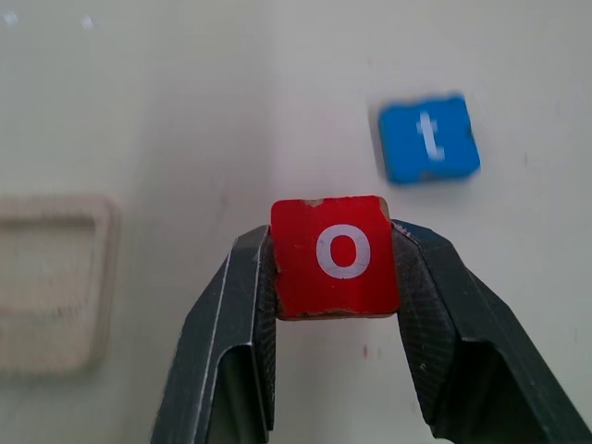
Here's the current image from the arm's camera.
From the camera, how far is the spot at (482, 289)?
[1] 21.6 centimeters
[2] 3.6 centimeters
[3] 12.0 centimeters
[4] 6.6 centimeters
4
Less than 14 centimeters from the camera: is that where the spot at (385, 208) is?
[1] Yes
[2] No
1
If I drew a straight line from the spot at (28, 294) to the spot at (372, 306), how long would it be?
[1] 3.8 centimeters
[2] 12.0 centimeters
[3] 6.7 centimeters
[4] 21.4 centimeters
2
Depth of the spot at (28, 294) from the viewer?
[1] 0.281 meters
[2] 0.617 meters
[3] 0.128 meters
3
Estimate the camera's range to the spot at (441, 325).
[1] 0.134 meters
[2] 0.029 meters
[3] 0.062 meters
3
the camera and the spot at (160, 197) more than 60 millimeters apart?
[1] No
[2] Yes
2
